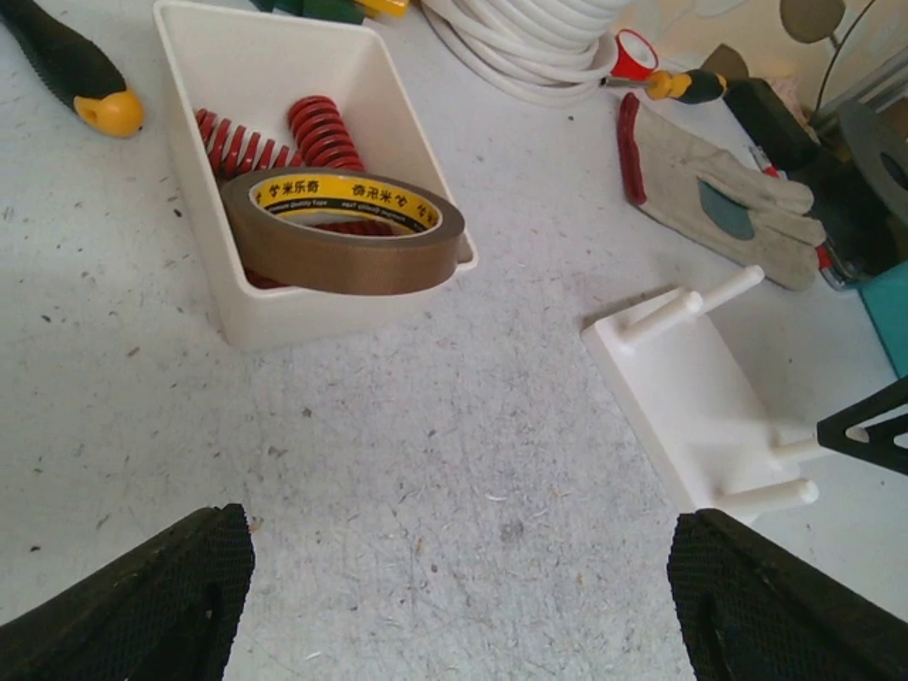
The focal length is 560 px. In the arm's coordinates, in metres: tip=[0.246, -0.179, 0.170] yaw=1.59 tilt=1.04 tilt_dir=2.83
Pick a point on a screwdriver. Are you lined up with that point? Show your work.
Screwdriver: at (77, 71)
Going straight down, the gripper lands at: (279, 604)
Gap right in the image ≈ -0.129 m
Gap up in the image ≈ 0.214 m
Image right, in the arm's axes = (cos(yaw), sin(yaw)) = (cos(1.59), sin(1.59)) = (-0.019, 1.000)
Image up, in the arm's axes = (-sin(yaw), cos(yaw)) = (-1.000, -0.019)
Move = gap right · image right + gap up · image up = -0.129 · (-0.019, 1.000) + 0.214 · (-1.000, -0.019) = (-0.212, -0.133) m
Goal = tip + move = (0.246, -0.179) + (-0.212, -0.133) = (0.034, -0.312) m
Distance to move = √((-0.212)² + (-0.133)²) = 0.250 m
Lined up (within 0.02 m)? 0.250 ≥ 0.02, so no
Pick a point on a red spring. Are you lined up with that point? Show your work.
Red spring: at (317, 124)
Going straight down, the gripper lands at: (279, 604)
Gap right in the image ≈ -0.023 m (measured parallel to the ground, though from here the point appears right of the landing spot)
Gap up in the image ≈ 0.233 m
Image right, in the arm's axes = (cos(yaw), sin(yaw)) = (cos(1.59), sin(1.59)) = (-0.019, 1.000)
Image up, in the arm's axes = (-sin(yaw), cos(yaw)) = (-1.000, -0.019)
Move = gap right · image right + gap up · image up = -0.023 · (-0.019, 1.000) + 0.233 · (-1.000, -0.019) = (-0.233, -0.027) m
Goal = tip + move = (0.246, -0.179) + (-0.233, -0.027) = (0.013, -0.206) m
Distance to move = √((-0.233)² + (-0.027)²) = 0.235 m
Lined up (within 0.02 m)? 0.235 ≥ 0.02, so no
